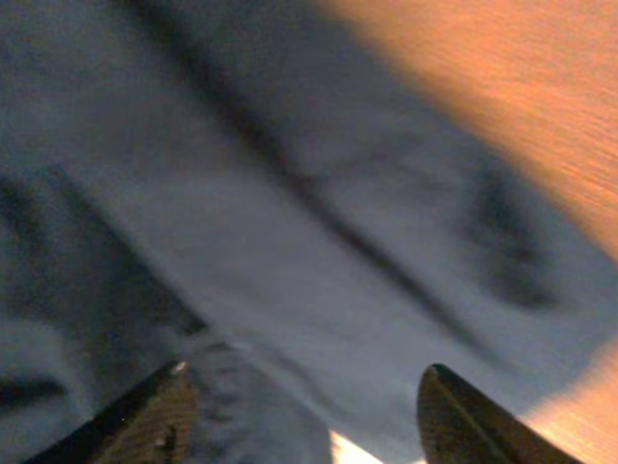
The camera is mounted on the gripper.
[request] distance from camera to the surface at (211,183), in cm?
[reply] 21.2 centimetres
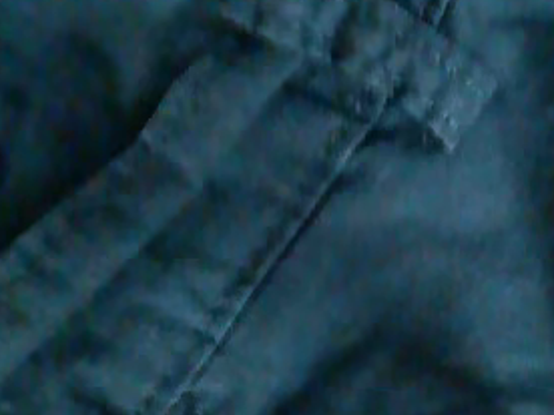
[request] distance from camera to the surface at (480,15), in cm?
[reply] 8.8 centimetres
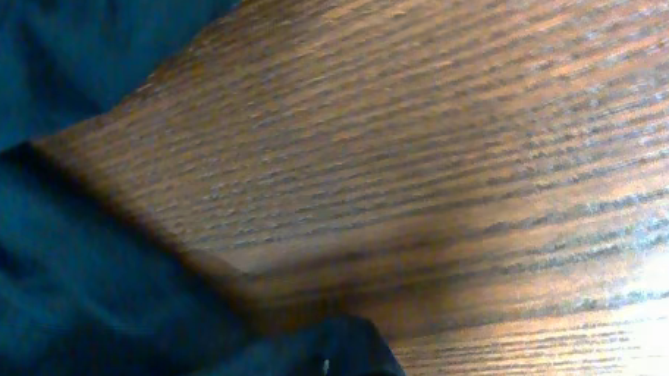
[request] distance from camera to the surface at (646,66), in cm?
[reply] 8.2 centimetres
